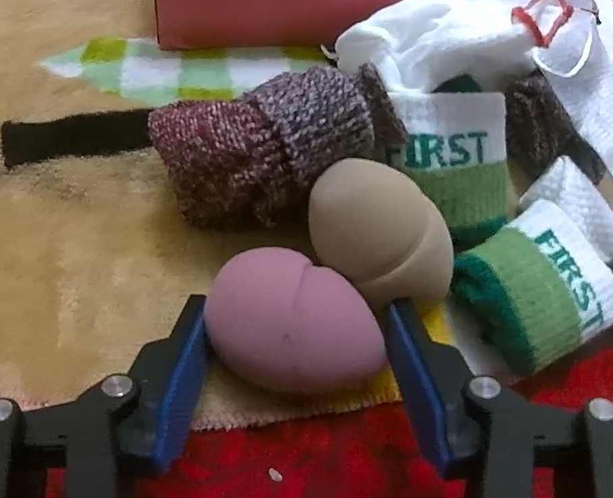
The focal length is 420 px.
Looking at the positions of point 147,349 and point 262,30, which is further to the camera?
point 262,30

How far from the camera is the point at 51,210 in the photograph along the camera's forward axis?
0.132 metres

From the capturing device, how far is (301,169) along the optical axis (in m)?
0.110

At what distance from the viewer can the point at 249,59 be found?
17.1 centimetres

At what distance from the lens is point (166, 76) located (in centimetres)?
15.7

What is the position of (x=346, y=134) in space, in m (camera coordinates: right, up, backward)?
(0.011, 0.032, -0.112)

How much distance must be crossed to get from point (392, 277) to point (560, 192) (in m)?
0.095

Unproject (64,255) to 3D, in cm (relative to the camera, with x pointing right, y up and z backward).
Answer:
(-8.3, -0.4, -12.6)

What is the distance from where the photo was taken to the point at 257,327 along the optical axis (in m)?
0.098

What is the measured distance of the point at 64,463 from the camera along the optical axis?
0.210ft

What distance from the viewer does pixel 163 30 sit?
0.159 metres

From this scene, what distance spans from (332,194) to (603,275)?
10.5 centimetres

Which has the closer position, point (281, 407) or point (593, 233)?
point (281, 407)

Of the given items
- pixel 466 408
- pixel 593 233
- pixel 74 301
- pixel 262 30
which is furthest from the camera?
pixel 262 30

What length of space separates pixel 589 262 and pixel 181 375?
0.137 metres

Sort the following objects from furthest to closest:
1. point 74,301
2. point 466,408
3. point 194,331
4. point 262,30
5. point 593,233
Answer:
point 262,30 > point 593,233 > point 74,301 > point 194,331 > point 466,408

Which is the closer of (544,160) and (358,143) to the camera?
(358,143)

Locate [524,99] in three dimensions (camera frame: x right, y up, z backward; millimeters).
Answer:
(98, 63, -157)

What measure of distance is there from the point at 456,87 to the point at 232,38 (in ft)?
0.341

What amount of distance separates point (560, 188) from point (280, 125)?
0.397 ft

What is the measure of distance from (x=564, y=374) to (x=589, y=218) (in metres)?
0.066

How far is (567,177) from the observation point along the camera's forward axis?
150mm

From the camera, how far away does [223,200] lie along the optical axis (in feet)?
0.373
